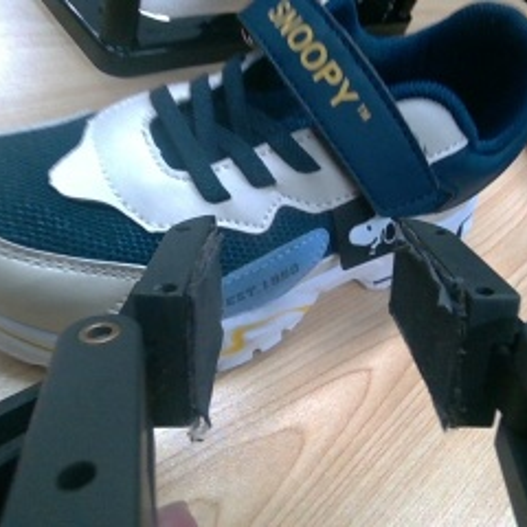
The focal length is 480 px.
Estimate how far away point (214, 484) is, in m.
0.145
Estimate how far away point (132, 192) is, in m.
0.133
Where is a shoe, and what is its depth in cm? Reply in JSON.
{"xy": [352, 128], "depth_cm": 13.2}
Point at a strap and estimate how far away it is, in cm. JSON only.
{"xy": [319, 62], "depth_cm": 13.1}
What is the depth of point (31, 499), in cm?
4.7
